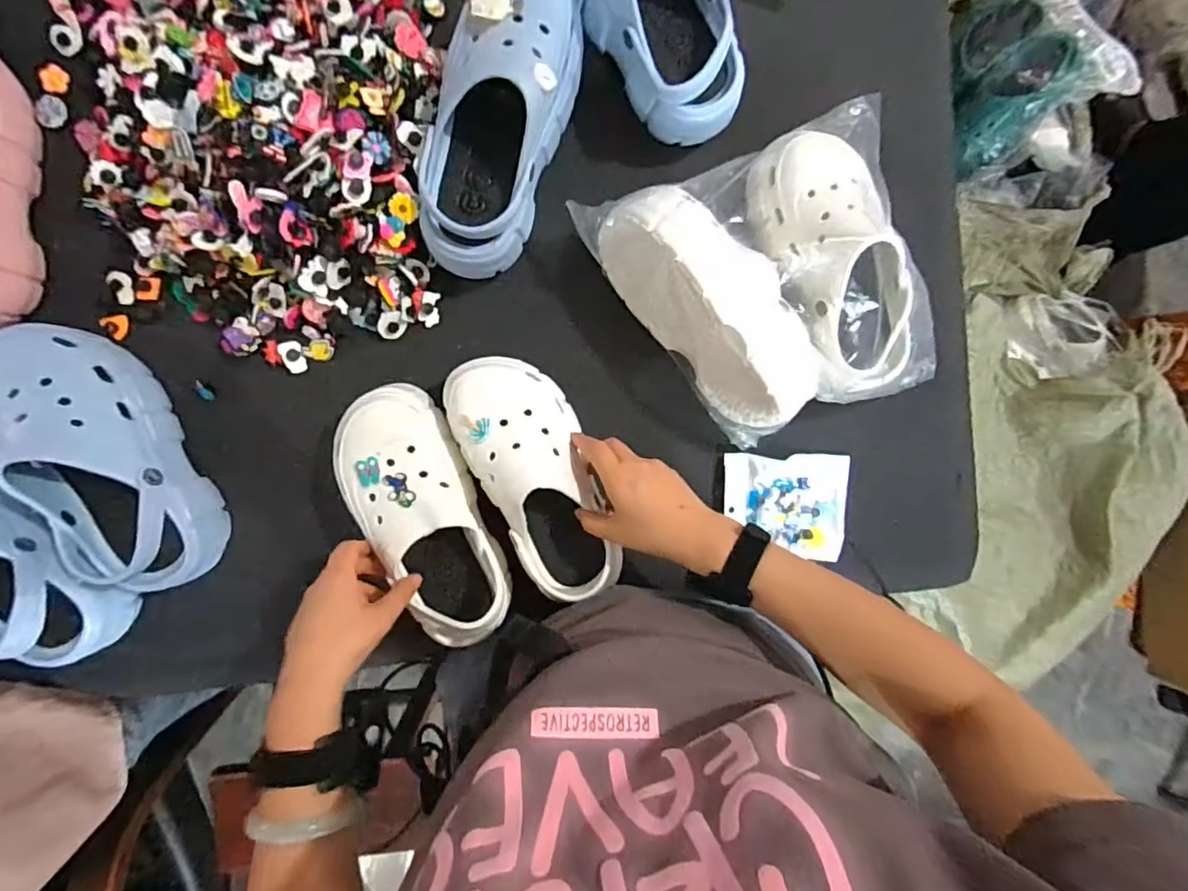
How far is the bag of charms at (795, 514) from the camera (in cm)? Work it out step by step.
Edges: (722, 507), (846, 507)
Actual size ≈ 13.4 cm
Apparent size = 846 - 722 = 124 px
Focal length ≈ 560 px
Distance = focal length · actual size / apparent size = 560 · 13.4 / 124 = 60.5 cm
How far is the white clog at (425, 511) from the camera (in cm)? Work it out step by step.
Edges: (365, 393), (479, 642)
Actual size ≈ 25.1 cm
Apparent size = √((479 - 365)² + (642 - 393)²) = 274 px
Distance = focal length · actual size / apparent size = 560 · 25.1 / 274 = 51.3 cm
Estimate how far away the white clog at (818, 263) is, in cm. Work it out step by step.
Edges: (786, 135), (890, 394)
Actual size ≈ 26.4 cm
Apparent size = √((890 - 786)² + (394 - 135)²) = 279 px
Distance = focal length · actual size / apparent size = 560 · 26.4 / 279 = 53.0 cm
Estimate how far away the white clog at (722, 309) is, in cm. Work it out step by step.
Edges: (620, 199), (797, 414)
Actual size ≈ 26.0 cm
Apparent size = √((797 - 620)² + (414 - 199)²) = 278 px
Distance = focal length · actual size / apparent size = 560 · 26.0 / 278 = 52.4 cm
